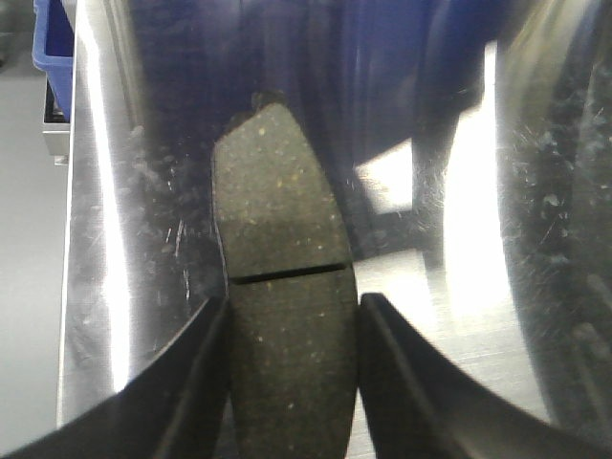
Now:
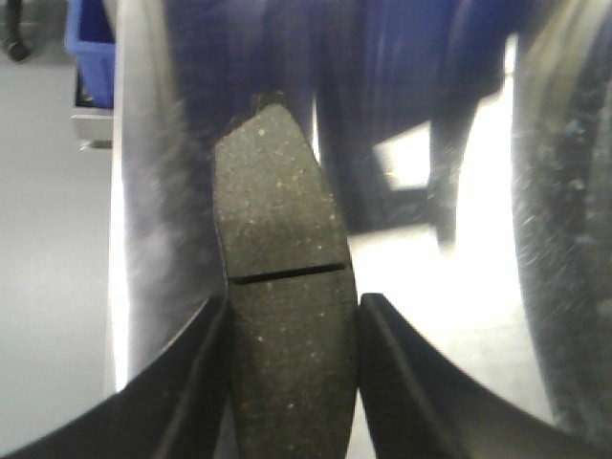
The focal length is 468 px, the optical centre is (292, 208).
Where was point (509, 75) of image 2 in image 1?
[487, 87]
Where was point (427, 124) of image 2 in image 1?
[409, 142]
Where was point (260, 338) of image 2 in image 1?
on the gripper
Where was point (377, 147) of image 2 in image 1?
[361, 168]
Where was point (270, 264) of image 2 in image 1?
moved
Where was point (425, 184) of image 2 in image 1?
[410, 204]
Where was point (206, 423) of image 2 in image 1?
on the gripper
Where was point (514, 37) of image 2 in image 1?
[491, 48]
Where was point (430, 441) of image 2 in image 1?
on the gripper
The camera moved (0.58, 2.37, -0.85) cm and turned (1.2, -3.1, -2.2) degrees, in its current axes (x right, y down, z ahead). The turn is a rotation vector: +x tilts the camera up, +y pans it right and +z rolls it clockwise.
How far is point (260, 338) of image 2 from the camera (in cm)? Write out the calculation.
In image 1: it moves with the camera, so can't triangulate
Estimated depth ≈ 9.3 cm
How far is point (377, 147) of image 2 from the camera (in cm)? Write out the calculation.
In image 1: (361, 168)
Lens distortion: small
Corrected for the turn = (361, 168) rotated by (-1.2, 3.1, 2.2) degrees = (388, 181)
Parallax in y = 181 - 147 = 34 px
Pixels from centre = 181 - 208 = -27 px
Depth = (focal length · move down - pixels from centre · move ahead) / parallax = (468 · 2.37 - (-27) · (-0.85)) / 34 = (1109.16 - 22.95) / 34 = 1086.21 / 34 = 31.9 cm
